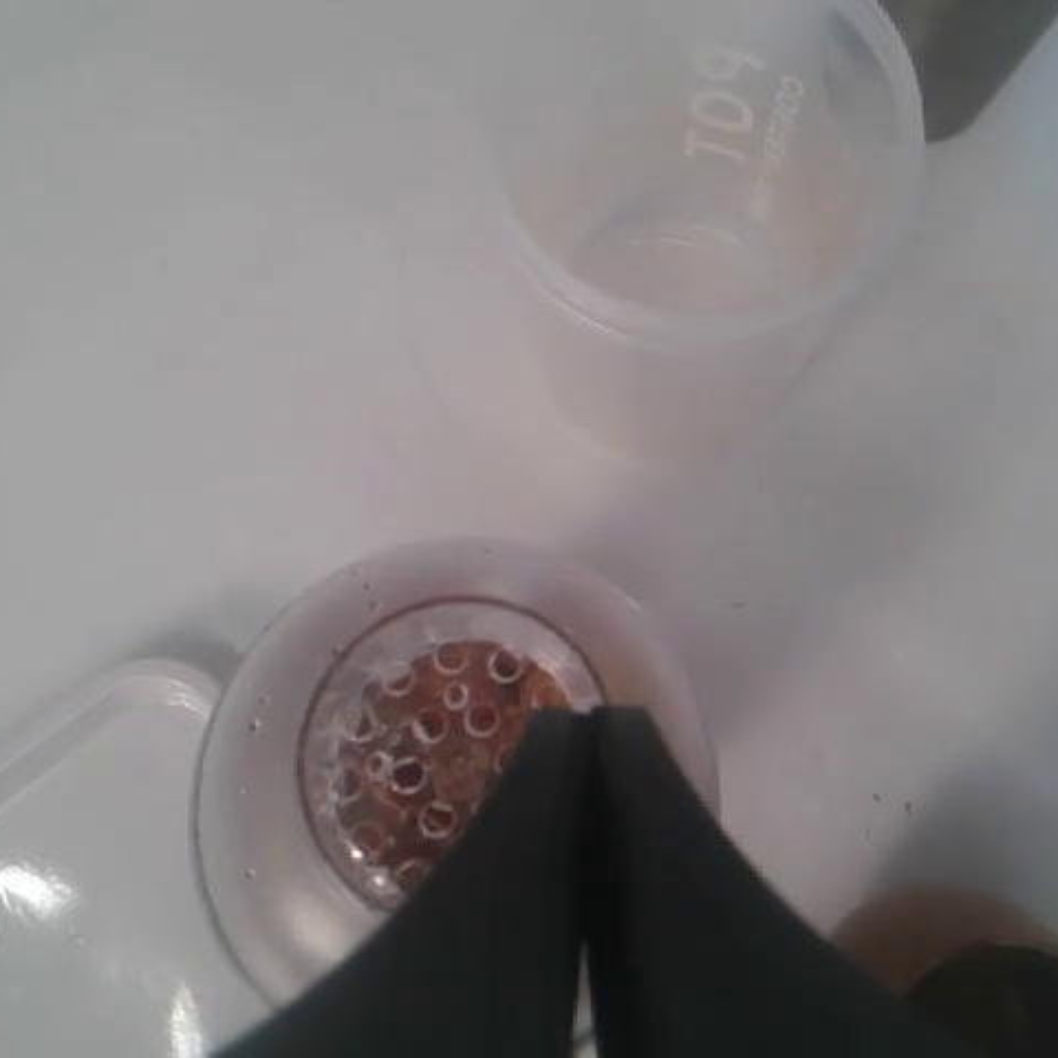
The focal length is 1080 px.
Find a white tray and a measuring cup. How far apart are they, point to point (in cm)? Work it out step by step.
White tray: pixel (40, 926), depth ≈ 32.9 cm
Measuring cup: pixel (708, 164), depth ≈ 33.5 cm
Offset across the image ≈ 30.7 cm
Depth offset = 33.5 − 32.9 = 0.6 cm
Distance = √(offset across the image² + depth offset²) = √(30.7² + 0.6²) = 30.7 cm
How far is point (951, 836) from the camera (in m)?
0.326
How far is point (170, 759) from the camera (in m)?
0.337
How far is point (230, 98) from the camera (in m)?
0.397
